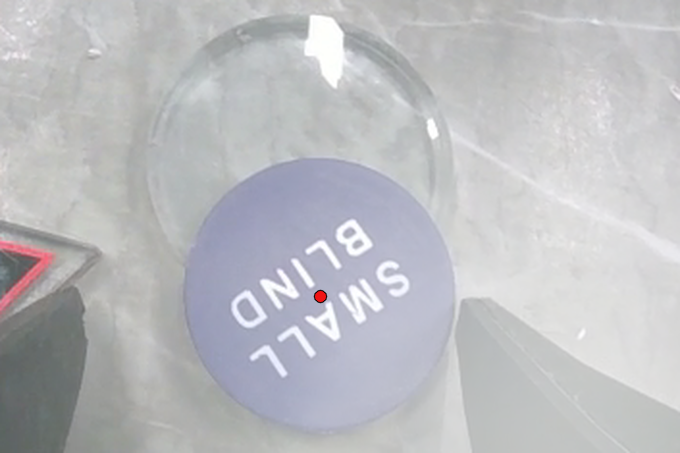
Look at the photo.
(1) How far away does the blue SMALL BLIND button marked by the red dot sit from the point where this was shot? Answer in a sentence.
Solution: The camera is 14.4 centimeters from the blue SMALL BLIND button marked by the red dot.
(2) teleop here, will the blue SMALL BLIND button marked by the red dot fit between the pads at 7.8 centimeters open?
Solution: yes
